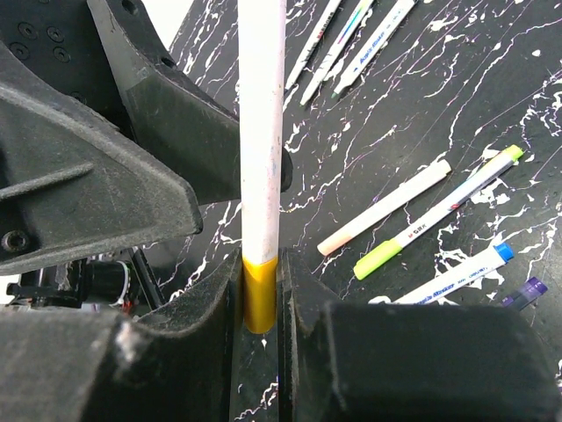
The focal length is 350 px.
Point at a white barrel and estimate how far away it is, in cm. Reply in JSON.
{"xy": [262, 131], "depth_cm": 9.9}
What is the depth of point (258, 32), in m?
0.09
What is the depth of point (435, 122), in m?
0.27
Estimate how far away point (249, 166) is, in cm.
10.4
